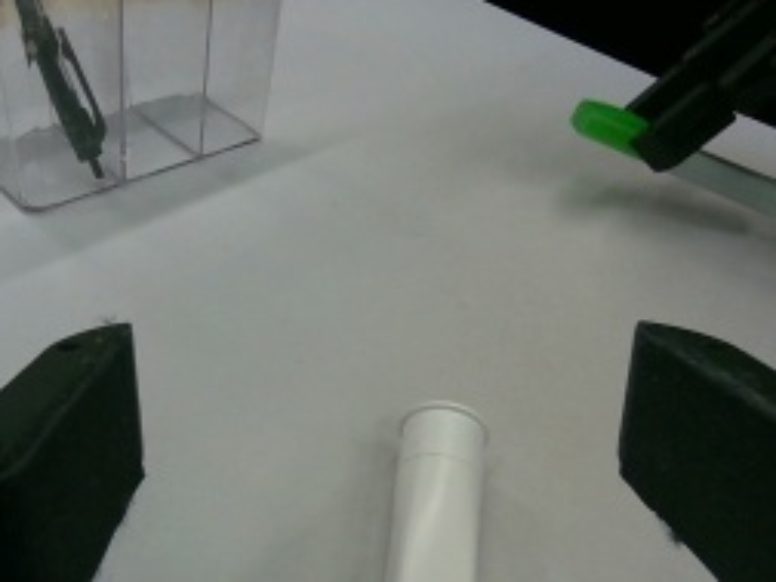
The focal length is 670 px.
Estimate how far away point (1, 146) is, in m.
0.246
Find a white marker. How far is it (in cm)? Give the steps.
Position in the image: (432, 546)
Edge pixels: (390, 540), (479, 545)
Span in the image = sqrt((479 - 390)**2 + (545 - 540)**2) = 89 px
Real span ~ 2.2 cm
Depth = focal length * real span / span in the image = 670 * 2.2 / 89 = 16.6 cm
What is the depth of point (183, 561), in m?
0.168
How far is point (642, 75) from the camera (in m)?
0.520
